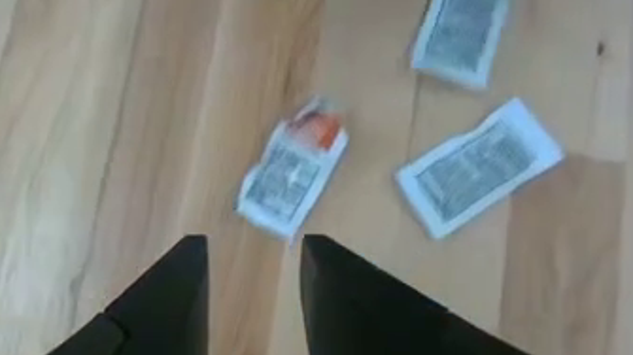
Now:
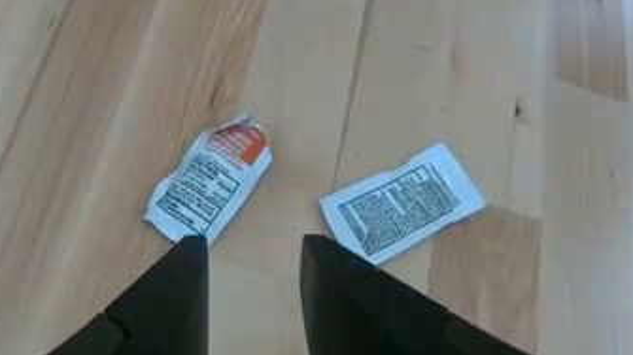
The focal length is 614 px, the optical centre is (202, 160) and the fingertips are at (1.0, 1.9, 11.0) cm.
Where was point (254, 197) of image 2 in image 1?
[333, 180]
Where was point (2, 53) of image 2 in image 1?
[91, 70]
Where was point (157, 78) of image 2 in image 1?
[232, 74]
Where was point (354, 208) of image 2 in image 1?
[429, 177]
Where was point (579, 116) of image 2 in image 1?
out of view
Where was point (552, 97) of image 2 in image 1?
out of view
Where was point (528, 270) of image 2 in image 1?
[610, 215]
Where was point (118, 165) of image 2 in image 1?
[207, 164]
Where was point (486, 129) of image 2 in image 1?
[565, 75]
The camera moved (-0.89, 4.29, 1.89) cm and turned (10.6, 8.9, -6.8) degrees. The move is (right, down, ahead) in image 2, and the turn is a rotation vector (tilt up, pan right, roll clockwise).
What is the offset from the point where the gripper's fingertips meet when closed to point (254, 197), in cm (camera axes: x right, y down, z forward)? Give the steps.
Match in image 1: (333, 180)
Lens distortion: small
Corrected for the turn = (333, 180) rotated by (-10.6, -8.9, 6.8) degrees = (228, 304)
Disparity in y = 304 - 197 = 107 px
Pixels from centre = 304 - 160 = 144 px
Depth = (focal length * move down - pixels from centre * move ahead) / disparity = (614 * 4.29 - 144 * 1.89) / 107 = (2634.06 - 272.16) / 107 = 2361.9 / 107 = 22.1 cm
Right of the camera = (x - centre x) * depth / focal length = (254 - 202) * 22.1 / 614 = 1.9 cm
Down from the camera = (y - centre y) * depth / focal length = (197 - 160) * 22.1 / 614 = 1.3 cm
Offset = (right, down, depth) - fingertips = (1.9, 1.3, 22.1) - (1.0, 1.9, 11.0) = (0.9, -0.6, 11.1) cm
Between the fingers? no
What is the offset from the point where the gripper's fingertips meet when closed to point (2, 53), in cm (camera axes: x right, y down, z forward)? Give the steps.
Match in image 1: (91, 70)
Lens distortion: small
Corrected for the turn = (91, 70) rotated by (-10.6, -8.9, 6.8) degrees = (-4, 164)
Disparity in y = 164 - 53 = 111 px
Pixels from centre = 164 - 160 = 4 px
Depth = (focal length * move down - pixels from centre * move ahead) / disparity = (614 * 4.29 - 4 * 1.89) / 111 = (2634.06 - 7.56) / 111 = 2626.5 / 111 = 23.7 cm
Right of the camera = (x - centre x) * depth / focal length = (2 - 202) * 23.7 / 614 = -7.7 cm
Down from the camera = (y - centre y) * depth / focal length = (53 - 160) * 23.7 / 614 = -4.1 cm
Offset = (right, down, depth) - fingertips = (-7.7, -4.1, 23.7) - (1.0, 1.9, 11.0) = (-8.7, -6.0, 12.7) cm
Between the fingers? no
